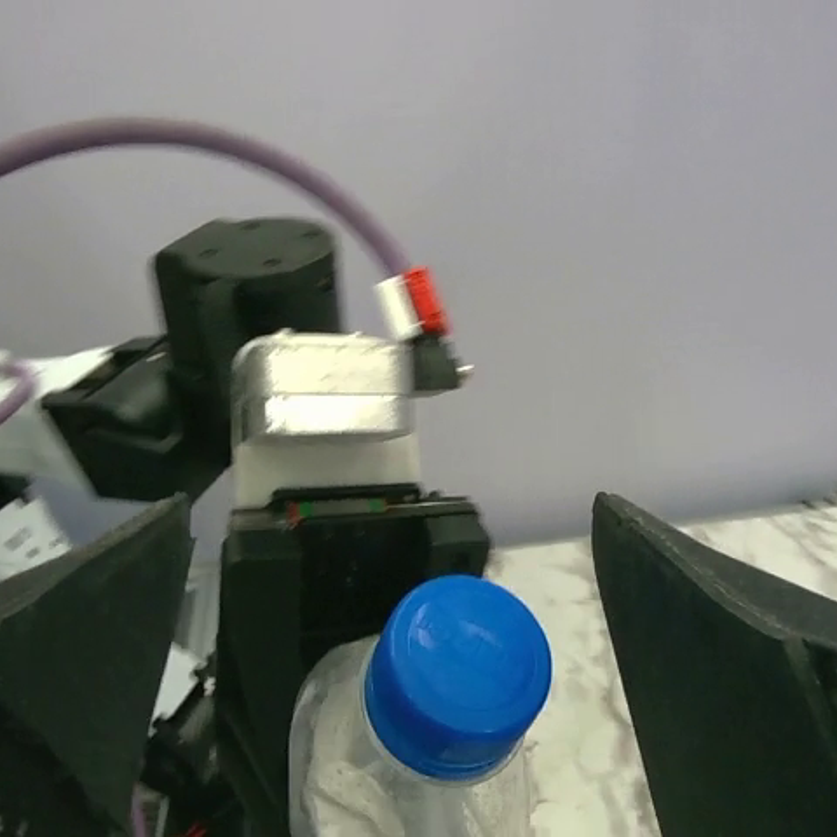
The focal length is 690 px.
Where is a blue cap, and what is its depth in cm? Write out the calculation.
Location: (459, 666)
Opposite edges: (400, 761), (511, 594)
Size in pixels = √((511 - 400)² + (761 - 594)²) = 201 px
Actual size ≈ 3.6 cm
Distance from the camera = focal length · actual size / size in pixels = 690 · 3.6 / 201 = 12.4 cm
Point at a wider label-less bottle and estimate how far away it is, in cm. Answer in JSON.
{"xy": [414, 719], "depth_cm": 11.4}
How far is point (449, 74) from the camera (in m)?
0.570
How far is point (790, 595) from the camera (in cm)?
8.7
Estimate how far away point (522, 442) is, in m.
0.792
